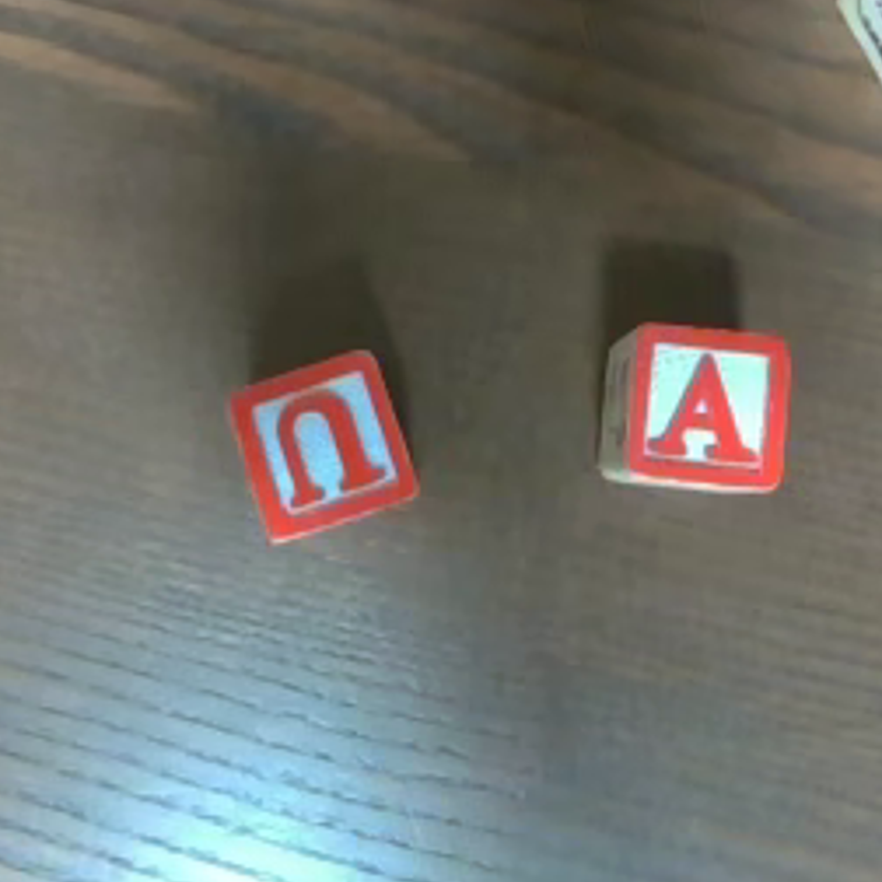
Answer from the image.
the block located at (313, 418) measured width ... 3 cm
